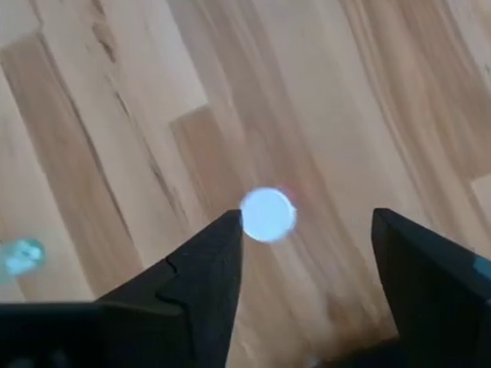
**how far till the fingertips are even with the white cap located at (268, 211)
Use cm.**
approximately 6.9cm

**Horizontally speaking, is the white cap located at (268, 211) right of the tool tip? Write 1 for yes and 0 for no.**
0

